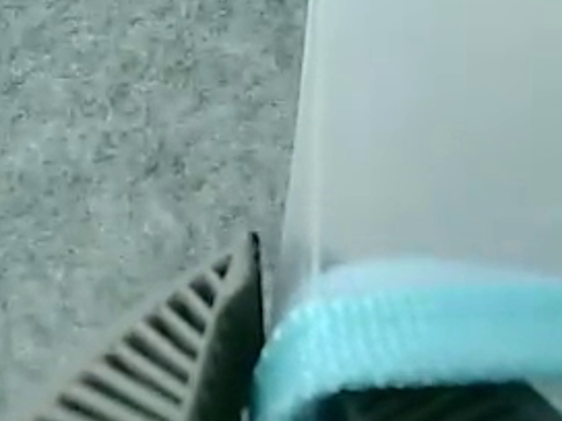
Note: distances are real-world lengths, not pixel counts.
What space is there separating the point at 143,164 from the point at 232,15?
4.3 cm

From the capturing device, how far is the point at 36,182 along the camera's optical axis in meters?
0.22

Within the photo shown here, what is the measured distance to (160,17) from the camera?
0.23 meters

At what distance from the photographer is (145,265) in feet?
0.67

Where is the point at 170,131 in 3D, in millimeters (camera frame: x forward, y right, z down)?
(217, -25, -18)

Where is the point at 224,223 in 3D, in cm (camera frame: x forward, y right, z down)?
(20.5, -1.2, 0.3)

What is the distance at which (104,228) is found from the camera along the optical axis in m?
0.21

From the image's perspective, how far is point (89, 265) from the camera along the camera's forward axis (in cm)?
20.8

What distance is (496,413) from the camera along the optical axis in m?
0.09

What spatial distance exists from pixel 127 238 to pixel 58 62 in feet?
0.17

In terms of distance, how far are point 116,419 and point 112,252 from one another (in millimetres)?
117

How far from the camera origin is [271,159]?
0.21 m

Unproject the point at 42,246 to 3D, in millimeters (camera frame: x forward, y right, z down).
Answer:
(212, -52, 7)

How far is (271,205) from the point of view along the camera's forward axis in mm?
205

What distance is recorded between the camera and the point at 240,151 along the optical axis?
21.2 centimetres

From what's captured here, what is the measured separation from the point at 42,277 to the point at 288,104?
0.07 meters
